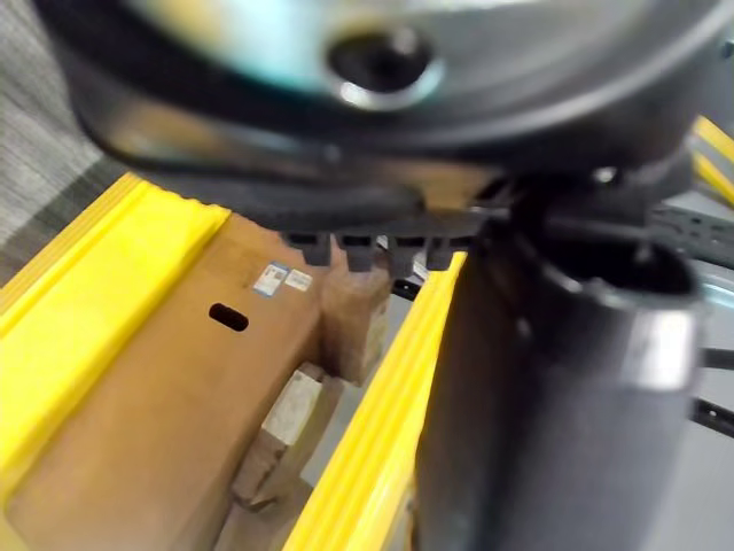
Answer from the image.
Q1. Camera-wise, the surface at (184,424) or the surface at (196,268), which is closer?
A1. the surface at (184,424)

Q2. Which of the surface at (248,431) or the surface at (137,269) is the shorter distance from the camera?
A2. the surface at (248,431)

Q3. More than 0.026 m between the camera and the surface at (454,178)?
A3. yes

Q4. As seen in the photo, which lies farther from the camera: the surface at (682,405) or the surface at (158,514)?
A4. the surface at (158,514)

